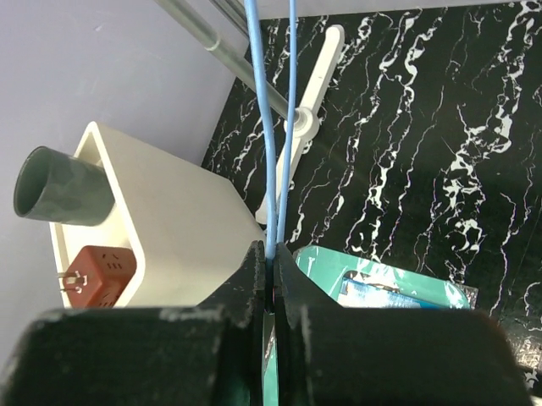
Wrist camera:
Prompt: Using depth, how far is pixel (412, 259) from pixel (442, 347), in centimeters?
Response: Roughly 46 centimeters in a straight line.

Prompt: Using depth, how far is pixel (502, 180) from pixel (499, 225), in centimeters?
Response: Roughly 6 centimeters in a straight line.

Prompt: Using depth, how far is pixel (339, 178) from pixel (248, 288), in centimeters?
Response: Roughly 47 centimeters in a straight line.

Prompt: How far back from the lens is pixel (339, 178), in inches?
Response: Roughly 21 inches from the viewpoint.

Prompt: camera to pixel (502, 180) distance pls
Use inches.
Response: Its depth is about 16 inches.

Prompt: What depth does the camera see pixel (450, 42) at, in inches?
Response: That's 19 inches.

